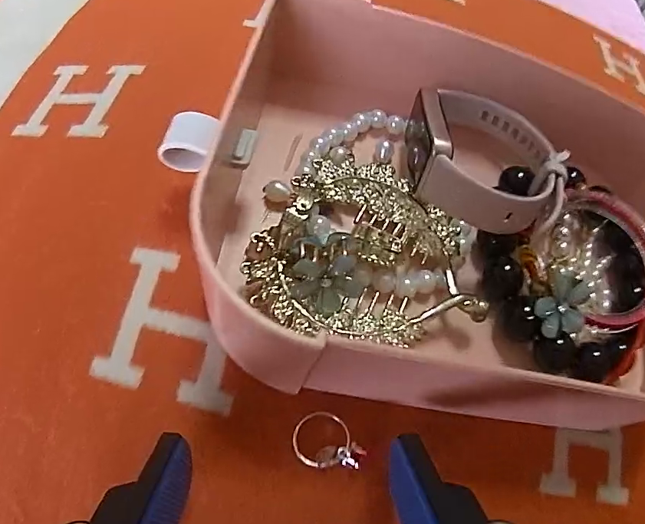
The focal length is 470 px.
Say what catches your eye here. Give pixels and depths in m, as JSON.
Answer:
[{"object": "blanket", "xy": [13, 308], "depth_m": 0.132}]

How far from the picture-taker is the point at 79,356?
0.13m

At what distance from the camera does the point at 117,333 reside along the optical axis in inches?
5.30

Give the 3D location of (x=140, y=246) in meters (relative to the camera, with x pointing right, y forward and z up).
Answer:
(-0.060, 0.149, 0.006)

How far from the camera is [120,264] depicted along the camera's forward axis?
0.476ft

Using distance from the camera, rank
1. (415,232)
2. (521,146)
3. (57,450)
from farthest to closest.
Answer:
1. (521,146)
2. (415,232)
3. (57,450)

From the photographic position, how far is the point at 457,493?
0.09 meters

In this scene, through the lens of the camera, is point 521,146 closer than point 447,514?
No

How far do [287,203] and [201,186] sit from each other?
5.9 cm

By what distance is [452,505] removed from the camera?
0.268 feet

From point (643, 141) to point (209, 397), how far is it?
203mm

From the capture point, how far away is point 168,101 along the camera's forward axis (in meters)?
0.18

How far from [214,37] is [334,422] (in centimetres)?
17.8

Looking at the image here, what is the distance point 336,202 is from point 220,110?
65 millimetres

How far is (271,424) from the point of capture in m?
0.13

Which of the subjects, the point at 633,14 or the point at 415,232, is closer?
the point at 415,232

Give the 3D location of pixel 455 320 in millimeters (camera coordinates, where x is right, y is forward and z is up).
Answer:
(44, 151, -19)

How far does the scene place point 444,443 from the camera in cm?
13.5
